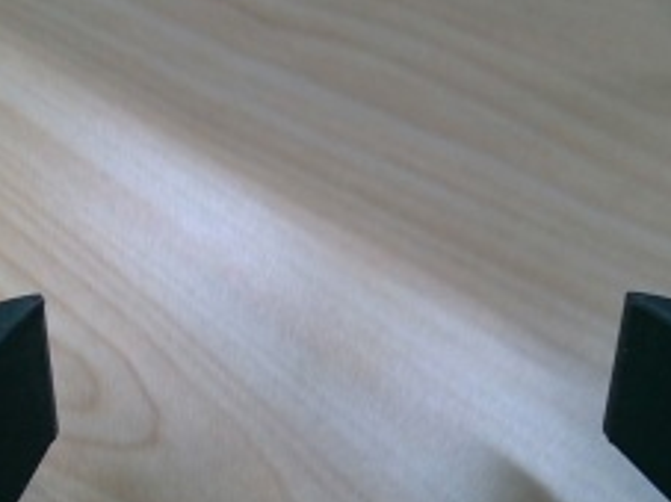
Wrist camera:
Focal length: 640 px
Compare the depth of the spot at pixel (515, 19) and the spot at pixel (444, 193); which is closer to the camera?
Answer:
spot at pixel (444, 193)
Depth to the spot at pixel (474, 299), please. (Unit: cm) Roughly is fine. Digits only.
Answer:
14
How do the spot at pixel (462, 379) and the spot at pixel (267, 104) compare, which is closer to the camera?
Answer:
spot at pixel (462, 379)
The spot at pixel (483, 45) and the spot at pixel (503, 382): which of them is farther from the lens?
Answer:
spot at pixel (483, 45)
